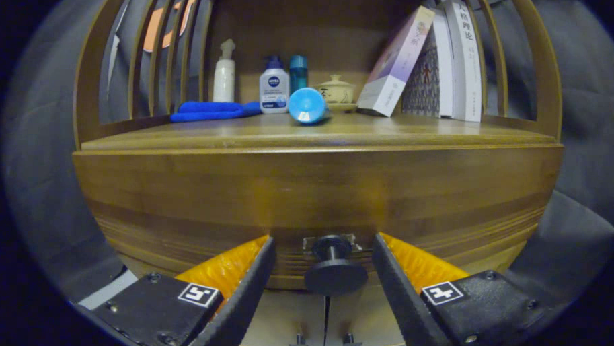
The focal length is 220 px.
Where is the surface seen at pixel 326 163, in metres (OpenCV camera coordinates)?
(0.011, -0.006, 0.124)

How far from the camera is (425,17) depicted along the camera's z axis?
21.7cm

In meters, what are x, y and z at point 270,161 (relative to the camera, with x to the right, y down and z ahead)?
(-0.021, -0.007, 0.124)

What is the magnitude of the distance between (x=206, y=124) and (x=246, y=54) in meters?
0.301

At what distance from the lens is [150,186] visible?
0.136m

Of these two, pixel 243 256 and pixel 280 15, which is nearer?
pixel 243 256

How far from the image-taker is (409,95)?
0.397 m

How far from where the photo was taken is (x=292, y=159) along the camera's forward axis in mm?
123

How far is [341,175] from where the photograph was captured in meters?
0.126

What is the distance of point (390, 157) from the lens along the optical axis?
0.121 m

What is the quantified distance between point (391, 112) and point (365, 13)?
13.49 inches

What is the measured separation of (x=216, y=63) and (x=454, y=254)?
54.4cm

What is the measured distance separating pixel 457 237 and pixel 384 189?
102mm

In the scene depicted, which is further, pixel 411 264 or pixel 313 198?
pixel 313 198

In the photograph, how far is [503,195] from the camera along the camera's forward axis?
0.437 ft

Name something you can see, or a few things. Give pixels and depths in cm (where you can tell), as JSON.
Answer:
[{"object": "black round drawer knob", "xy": [334, 271], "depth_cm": 10.6}, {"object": "wooden countertop", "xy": [440, 132]}, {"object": "blue cap", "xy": [307, 106], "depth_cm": 16.9}, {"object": "shut brown wooden drawer", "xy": [318, 204], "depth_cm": 13.5}, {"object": "leaning pale purple-and-white book", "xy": [393, 65], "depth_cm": 25.7}]

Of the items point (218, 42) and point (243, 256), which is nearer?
point (243, 256)

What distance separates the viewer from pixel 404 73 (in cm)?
25.8
